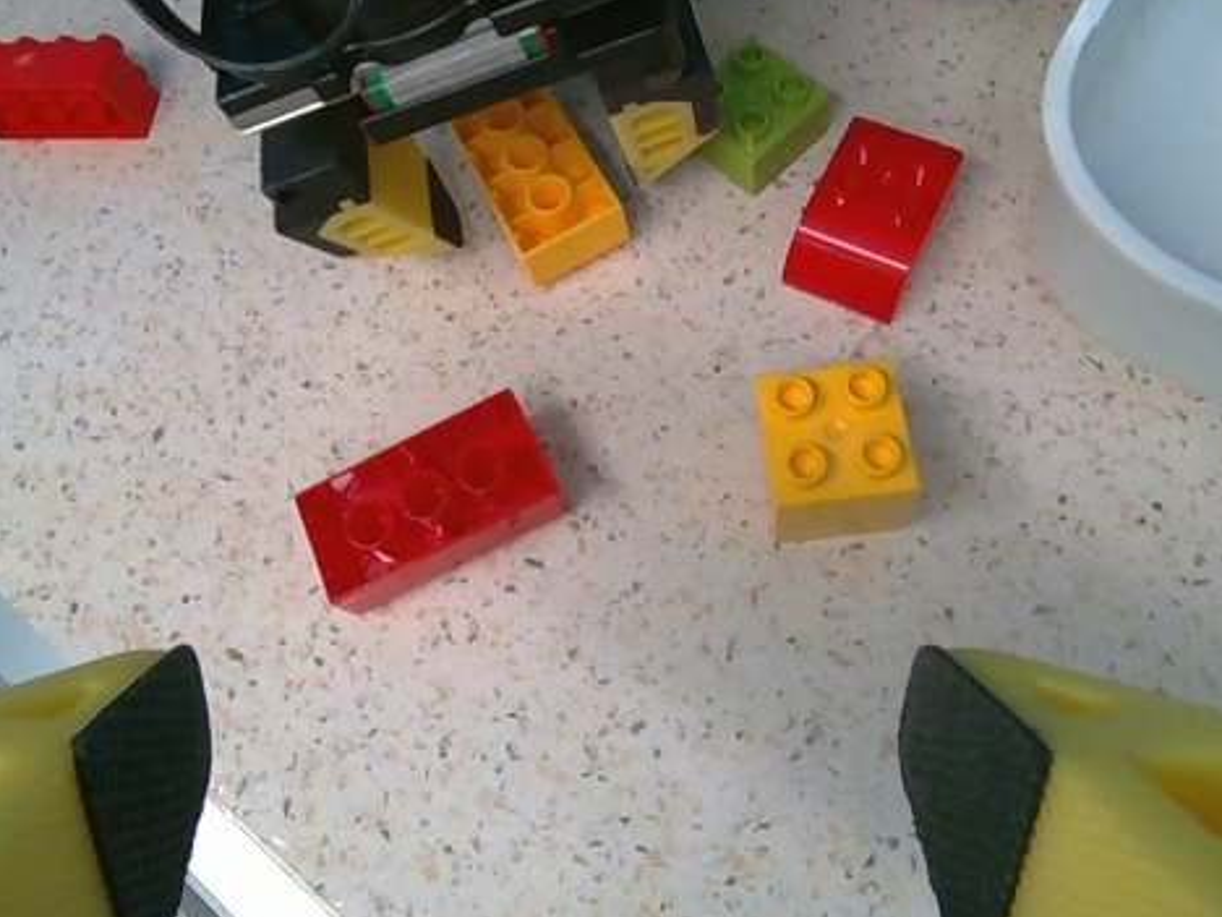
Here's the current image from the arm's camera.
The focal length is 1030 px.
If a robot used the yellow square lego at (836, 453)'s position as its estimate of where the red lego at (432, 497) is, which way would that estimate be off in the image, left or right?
right
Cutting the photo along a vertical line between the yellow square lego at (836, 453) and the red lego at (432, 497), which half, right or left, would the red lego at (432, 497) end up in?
left
